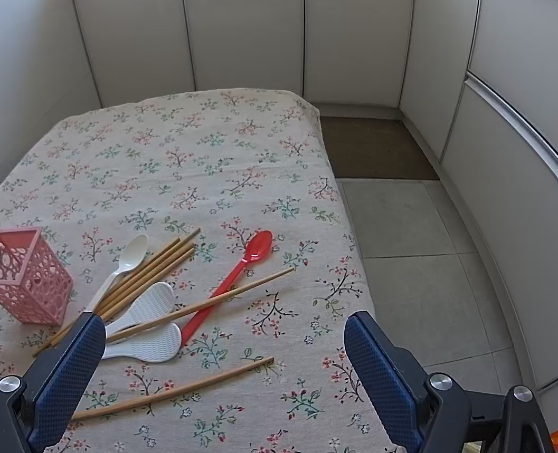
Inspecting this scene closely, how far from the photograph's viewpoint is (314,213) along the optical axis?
446 mm

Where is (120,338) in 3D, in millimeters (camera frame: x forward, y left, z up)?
(306, 169, -124)

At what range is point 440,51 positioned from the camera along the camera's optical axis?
82.7cm

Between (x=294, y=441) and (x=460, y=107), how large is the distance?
3.028 ft

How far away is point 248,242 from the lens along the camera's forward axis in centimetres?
40.3

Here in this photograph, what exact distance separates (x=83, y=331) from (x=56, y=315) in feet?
0.97

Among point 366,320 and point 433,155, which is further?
point 433,155

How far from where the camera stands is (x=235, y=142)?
22.31 inches

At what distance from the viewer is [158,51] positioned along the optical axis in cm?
98.7

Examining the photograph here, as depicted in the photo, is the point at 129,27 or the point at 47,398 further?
the point at 129,27

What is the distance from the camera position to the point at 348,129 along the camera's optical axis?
4.030 ft

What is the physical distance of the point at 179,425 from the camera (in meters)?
0.26

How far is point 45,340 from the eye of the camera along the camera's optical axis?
0.953ft

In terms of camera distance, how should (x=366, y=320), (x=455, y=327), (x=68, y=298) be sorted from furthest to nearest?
(x=455, y=327), (x=68, y=298), (x=366, y=320)

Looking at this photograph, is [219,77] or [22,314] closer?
[22,314]

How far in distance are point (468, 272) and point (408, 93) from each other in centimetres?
71.2

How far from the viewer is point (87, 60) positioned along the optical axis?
961 millimetres

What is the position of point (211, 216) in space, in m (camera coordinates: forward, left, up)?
(0.436, 0.092, 0.014)

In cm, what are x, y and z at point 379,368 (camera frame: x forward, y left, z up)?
(8.6, -3.1, -4.1)

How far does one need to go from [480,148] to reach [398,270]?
397 mm

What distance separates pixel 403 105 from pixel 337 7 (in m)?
0.48

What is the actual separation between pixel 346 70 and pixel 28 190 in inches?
43.03

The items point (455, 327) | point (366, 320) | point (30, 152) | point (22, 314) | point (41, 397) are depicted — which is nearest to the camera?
point (41, 397)
